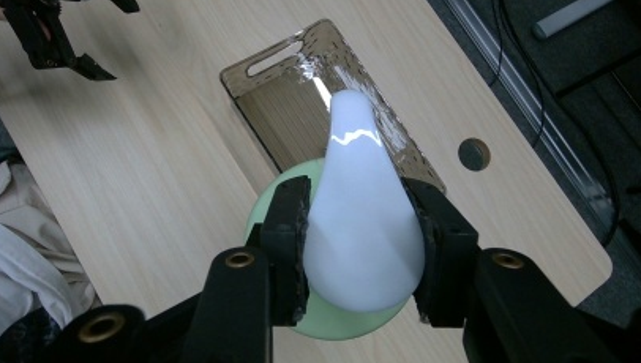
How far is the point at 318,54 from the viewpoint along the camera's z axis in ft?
1.611

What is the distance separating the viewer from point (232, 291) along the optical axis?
0.202 ft

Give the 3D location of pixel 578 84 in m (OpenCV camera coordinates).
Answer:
(0.900, -0.338, 1.178)

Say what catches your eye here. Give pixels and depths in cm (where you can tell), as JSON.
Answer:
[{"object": "green bottle", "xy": [264, 201]}, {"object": "tray", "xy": [291, 97], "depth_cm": 48.0}]

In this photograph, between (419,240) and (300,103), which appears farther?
(300,103)

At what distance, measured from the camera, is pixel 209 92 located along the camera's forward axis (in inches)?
18.56

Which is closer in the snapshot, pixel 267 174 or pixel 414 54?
pixel 267 174

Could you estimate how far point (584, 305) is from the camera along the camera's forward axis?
1.126 m

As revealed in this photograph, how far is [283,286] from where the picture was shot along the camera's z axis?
79 millimetres

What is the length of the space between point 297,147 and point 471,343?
409 mm

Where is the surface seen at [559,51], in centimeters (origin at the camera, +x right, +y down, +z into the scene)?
(91.6, -49.9, 129.6)

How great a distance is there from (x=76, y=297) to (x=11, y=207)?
0.135m

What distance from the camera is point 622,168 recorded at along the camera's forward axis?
1.228 m

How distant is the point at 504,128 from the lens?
19.86 inches

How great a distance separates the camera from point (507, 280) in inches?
2.51

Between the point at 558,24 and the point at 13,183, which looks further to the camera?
the point at 558,24

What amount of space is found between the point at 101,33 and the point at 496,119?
57.3 centimetres

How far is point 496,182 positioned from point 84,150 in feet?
1.829
